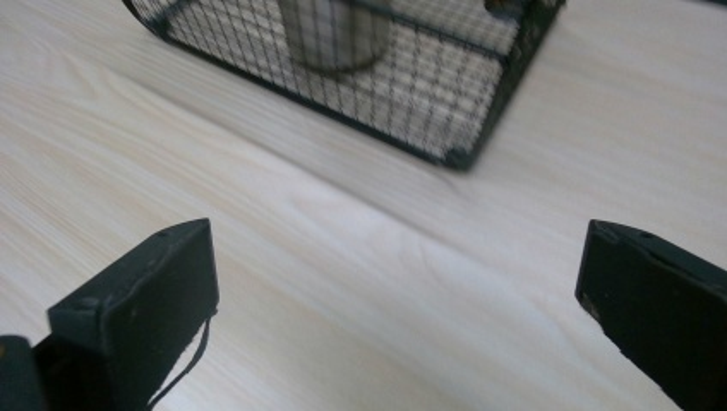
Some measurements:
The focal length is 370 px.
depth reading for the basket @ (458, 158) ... 25.5 centimeters
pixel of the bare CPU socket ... No bare CPU socket in this image
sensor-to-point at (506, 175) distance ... 26.1 centimeters
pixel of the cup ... (333, 35)
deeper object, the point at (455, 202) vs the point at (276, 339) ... The point at (455, 202)
